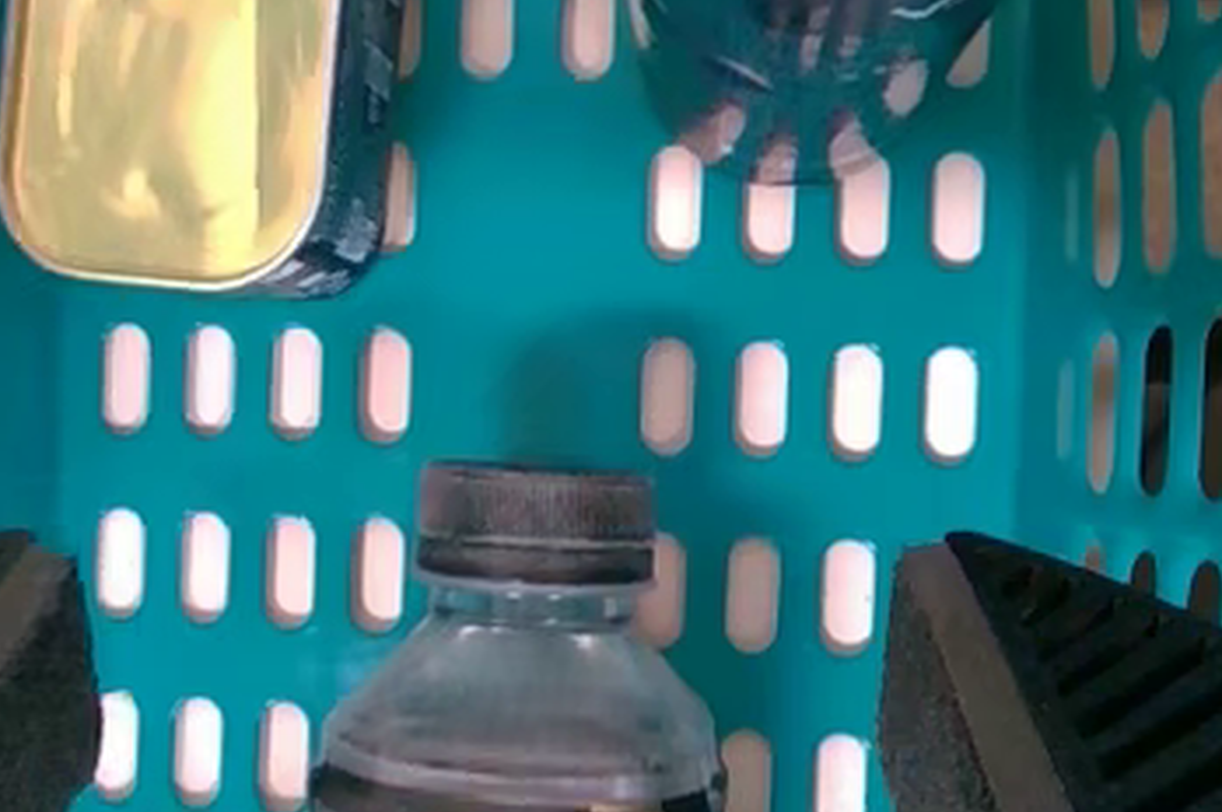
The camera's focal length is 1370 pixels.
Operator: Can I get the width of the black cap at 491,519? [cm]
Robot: I'd say 1.8 centimetres.
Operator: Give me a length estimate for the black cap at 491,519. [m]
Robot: Approximately 0.038 metres.
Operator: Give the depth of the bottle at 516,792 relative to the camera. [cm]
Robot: About 20.1 centimetres from the camera.
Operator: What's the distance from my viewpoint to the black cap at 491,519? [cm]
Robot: It's 21.3 centimetres away.
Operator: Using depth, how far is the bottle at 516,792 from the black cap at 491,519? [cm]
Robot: I'd say 4.2 centimetres.
